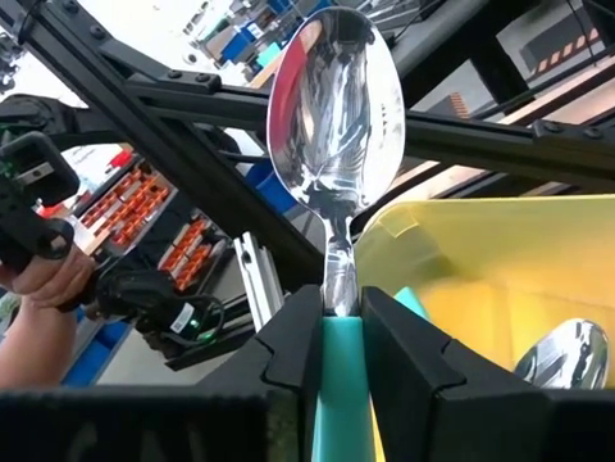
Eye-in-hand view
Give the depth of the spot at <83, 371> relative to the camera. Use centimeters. 232.5 cm
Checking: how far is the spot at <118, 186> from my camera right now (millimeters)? 2946 mm
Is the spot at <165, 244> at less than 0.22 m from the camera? no
